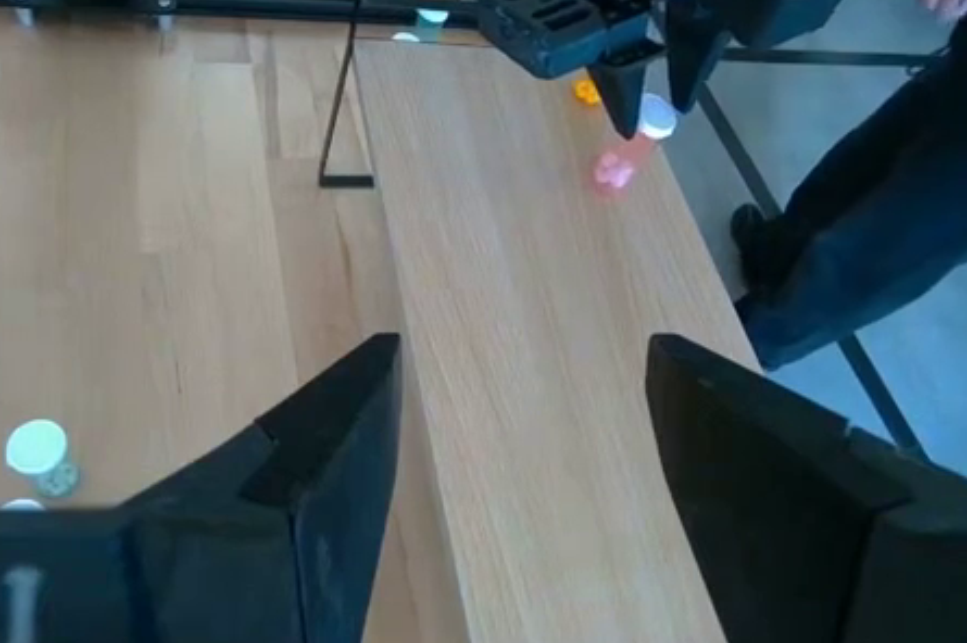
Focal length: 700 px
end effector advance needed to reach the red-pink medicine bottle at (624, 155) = 319 mm
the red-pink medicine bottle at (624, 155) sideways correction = right by 92 mm
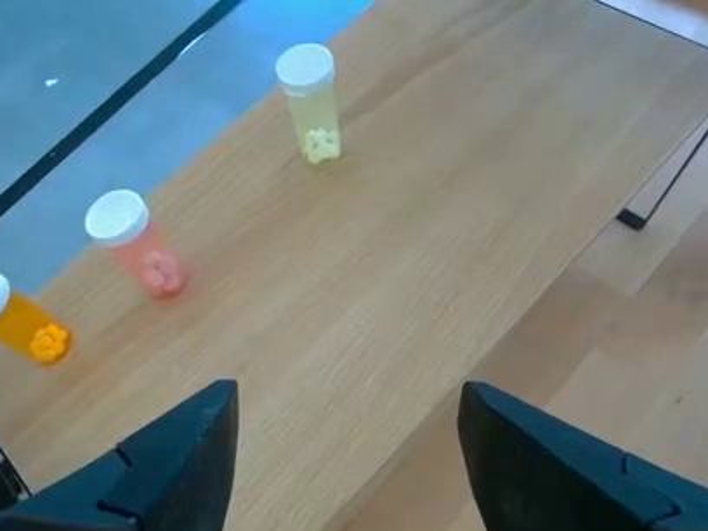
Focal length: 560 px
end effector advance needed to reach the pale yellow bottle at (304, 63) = 187 mm
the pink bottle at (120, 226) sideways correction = left by 85 mm
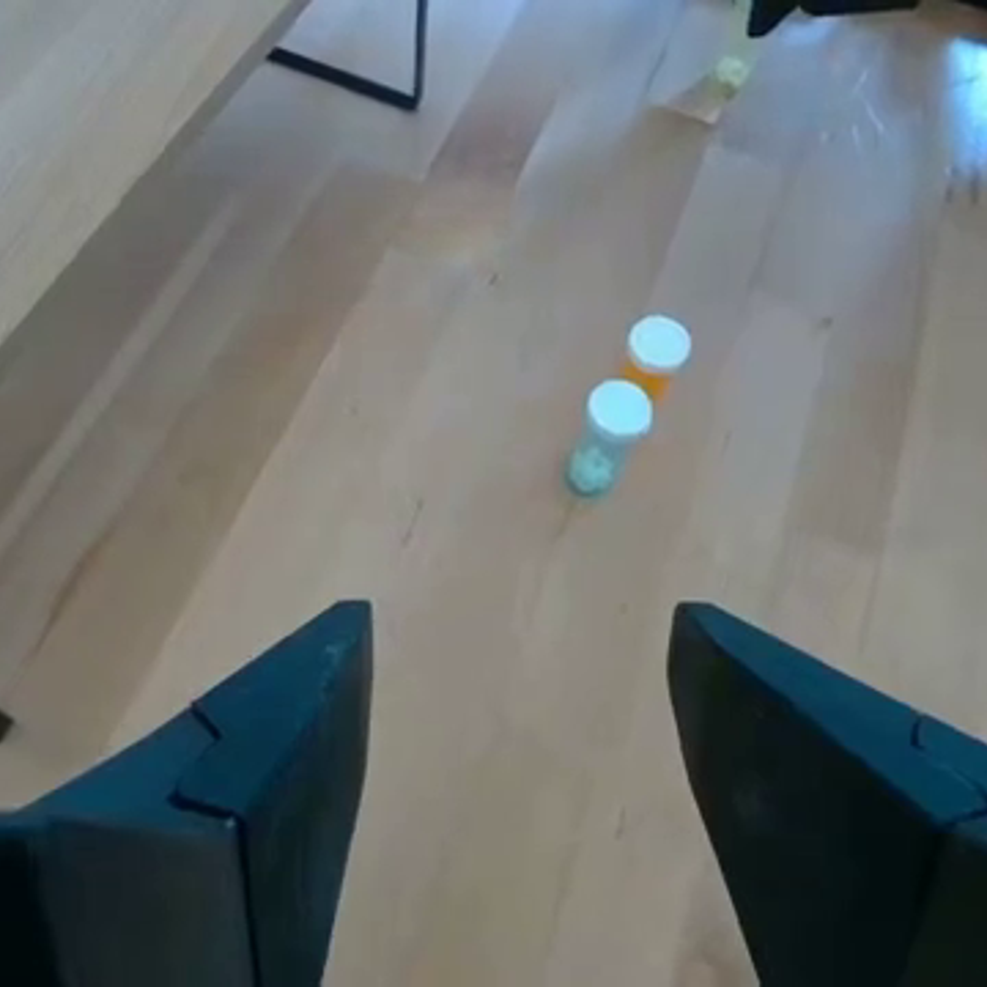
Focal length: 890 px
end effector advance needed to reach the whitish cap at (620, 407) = 266 mm
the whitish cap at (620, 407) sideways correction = right by 67 mm
